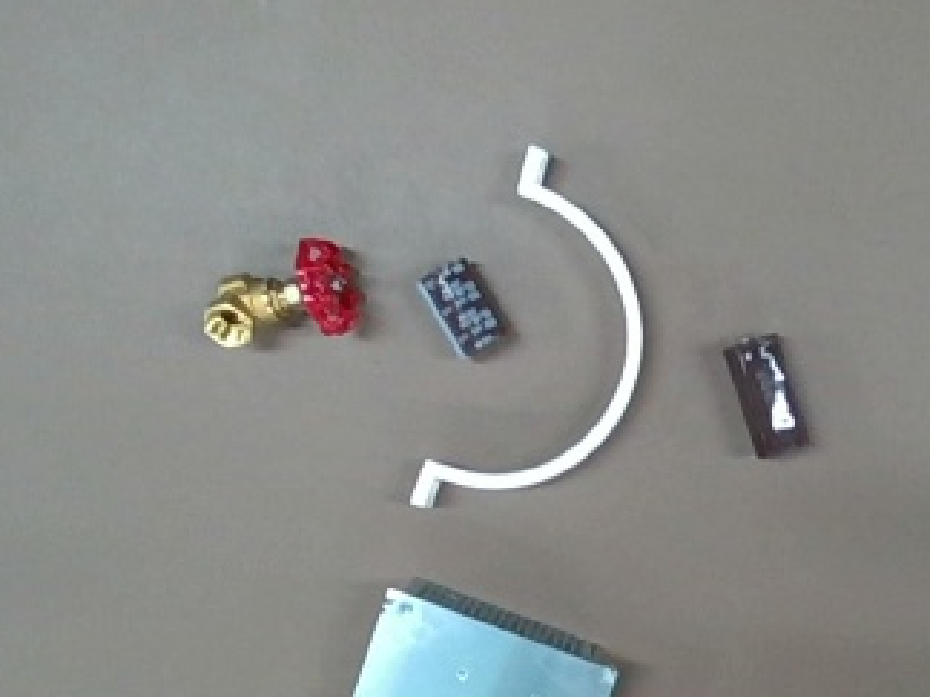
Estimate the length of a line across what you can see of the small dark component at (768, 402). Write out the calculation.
Real size ≈ 6.3 cm
Edges: (749, 336), (783, 452)
Size in pixels = √((783 - 749)² + (452 - 336)²) = 121 px
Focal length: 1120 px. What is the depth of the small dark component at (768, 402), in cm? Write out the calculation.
Distance from the camera = focal length × real size / size in pixels = 1120 × 6.3 / 121 = 58.3 cm
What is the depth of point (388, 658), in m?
0.595
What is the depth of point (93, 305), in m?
0.606
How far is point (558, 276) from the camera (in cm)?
59.8
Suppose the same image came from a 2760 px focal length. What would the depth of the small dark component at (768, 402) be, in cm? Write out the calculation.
Distance from the camera = focal length × real size / size in pixels = 2760 × 6.3 / 121 = 143.7 cm
